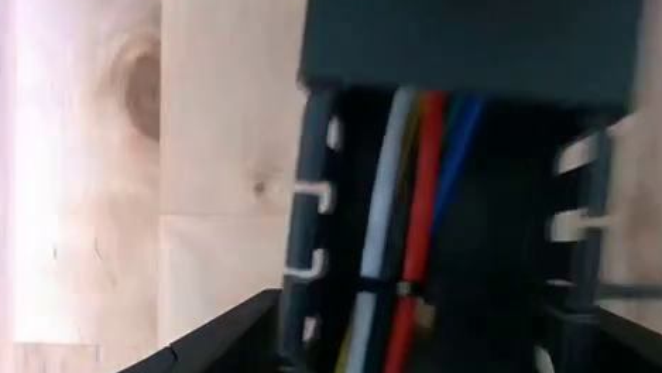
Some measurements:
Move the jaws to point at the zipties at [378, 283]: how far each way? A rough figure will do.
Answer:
Translate 0.01 metres to the left and 0.01 metres up.
